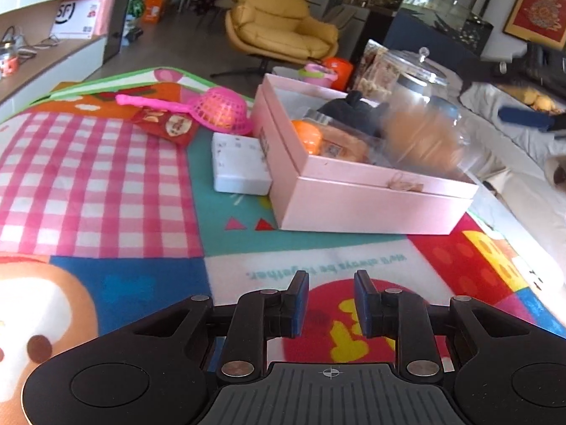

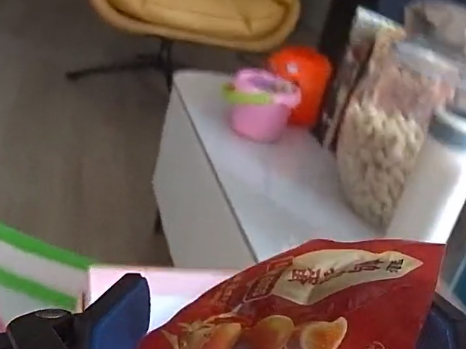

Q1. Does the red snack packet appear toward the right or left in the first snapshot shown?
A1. left

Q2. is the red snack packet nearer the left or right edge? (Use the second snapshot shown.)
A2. right

